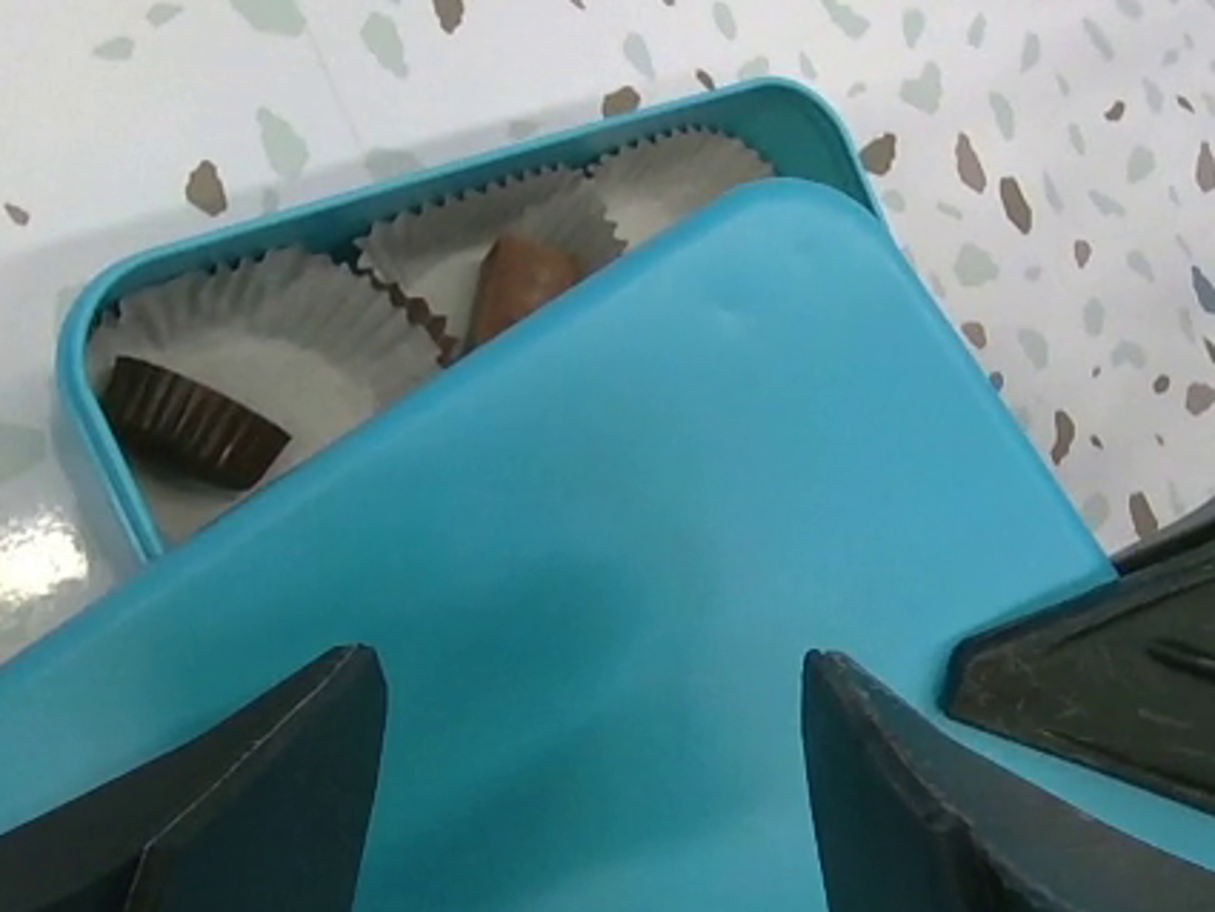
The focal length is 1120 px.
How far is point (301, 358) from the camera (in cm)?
25.3
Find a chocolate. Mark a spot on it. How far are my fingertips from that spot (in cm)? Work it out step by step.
Where the fingertips would meet: pixel (588, 673), depth: about 14.8 cm
Chocolate: pixel (170, 421), depth: about 21.7 cm
Forward = object depth - fingertip depth = 21.7 - 14.8 = 6.9 cm
Right of the fingertips: about -8.6 cm
Down from the fingertips: about -3.8 cm
Distance = sqrt(forward^2 + right^2 + down^2) = sqrt(6.9^2 + (-8.6)^2 + (-3.8)^2) = 11.7 cm
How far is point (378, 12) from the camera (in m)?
0.276
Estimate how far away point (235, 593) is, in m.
0.170
